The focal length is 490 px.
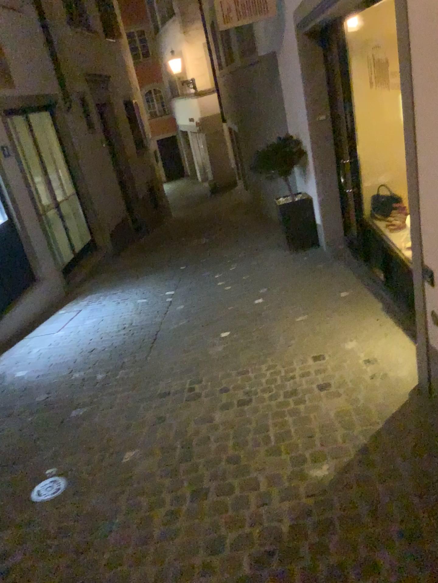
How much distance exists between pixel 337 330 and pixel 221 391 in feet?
3.62

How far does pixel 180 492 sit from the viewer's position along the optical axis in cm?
230

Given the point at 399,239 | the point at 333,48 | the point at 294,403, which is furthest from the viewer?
the point at 333,48

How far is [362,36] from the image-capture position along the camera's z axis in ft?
13.9

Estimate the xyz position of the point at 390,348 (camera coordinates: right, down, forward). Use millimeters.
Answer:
(1152, 424, 3246)

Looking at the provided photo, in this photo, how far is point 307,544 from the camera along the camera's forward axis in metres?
1.83

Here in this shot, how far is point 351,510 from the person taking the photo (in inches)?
76.6

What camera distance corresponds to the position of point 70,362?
4.25m

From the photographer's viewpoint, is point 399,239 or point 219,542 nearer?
point 219,542

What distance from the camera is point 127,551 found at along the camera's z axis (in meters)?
2.02

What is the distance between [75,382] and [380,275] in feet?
8.64

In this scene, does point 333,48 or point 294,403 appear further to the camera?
point 333,48

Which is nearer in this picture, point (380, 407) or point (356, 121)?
point (380, 407)

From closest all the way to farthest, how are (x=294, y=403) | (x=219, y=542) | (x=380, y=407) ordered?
(x=219, y=542)
(x=380, y=407)
(x=294, y=403)

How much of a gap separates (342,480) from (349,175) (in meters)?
3.41

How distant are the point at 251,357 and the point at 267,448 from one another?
116 cm

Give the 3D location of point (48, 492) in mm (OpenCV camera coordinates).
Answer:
(-878, 1070, 2506)

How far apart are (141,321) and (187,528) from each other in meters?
3.08

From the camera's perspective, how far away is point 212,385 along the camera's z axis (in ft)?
10.8

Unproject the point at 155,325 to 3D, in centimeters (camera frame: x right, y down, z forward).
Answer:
(-62, 40, 479)

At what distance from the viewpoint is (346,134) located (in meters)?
4.64

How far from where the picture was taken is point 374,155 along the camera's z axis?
4539 mm

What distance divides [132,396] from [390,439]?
1.79 metres
